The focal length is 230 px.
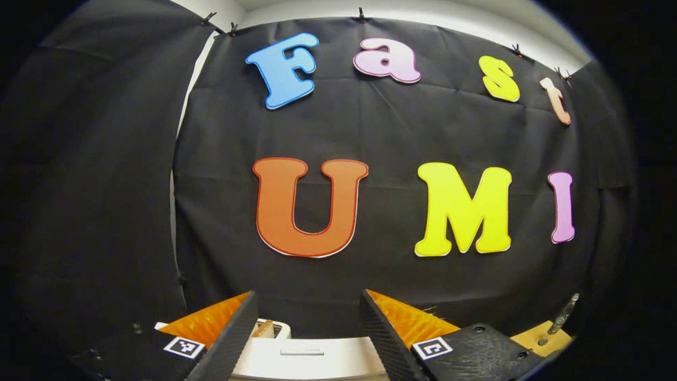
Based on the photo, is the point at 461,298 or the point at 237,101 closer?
the point at 461,298

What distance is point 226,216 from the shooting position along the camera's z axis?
0.59 m

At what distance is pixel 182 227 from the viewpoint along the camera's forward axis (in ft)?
1.85

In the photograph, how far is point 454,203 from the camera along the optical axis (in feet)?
1.97

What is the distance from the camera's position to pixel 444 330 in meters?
0.08

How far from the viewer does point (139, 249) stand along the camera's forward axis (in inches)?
15.77

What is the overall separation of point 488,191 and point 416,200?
26.4 cm

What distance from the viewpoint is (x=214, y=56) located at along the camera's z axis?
24.34 inches

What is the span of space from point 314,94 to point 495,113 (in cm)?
65.1

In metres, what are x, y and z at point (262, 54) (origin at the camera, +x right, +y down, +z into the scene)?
(-0.262, -0.571, 0.626)

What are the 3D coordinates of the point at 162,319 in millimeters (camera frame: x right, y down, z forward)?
(-542, 459, 406)

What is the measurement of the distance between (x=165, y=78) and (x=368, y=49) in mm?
698

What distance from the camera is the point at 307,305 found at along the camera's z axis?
568 millimetres

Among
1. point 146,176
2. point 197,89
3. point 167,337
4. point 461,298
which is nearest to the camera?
point 167,337

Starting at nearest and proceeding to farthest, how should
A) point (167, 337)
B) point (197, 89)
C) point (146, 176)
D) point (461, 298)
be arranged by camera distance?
point (167, 337) < point (146, 176) < point (461, 298) < point (197, 89)

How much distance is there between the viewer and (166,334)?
0.177 ft

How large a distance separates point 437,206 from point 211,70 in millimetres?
948

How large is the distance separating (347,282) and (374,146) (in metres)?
0.45

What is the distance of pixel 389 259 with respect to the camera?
588 millimetres

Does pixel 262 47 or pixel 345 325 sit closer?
pixel 345 325

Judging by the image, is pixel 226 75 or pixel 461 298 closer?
pixel 461 298

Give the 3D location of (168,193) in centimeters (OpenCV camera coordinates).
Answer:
(-50.7, 0.4, 52.1)

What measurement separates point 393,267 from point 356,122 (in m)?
0.49
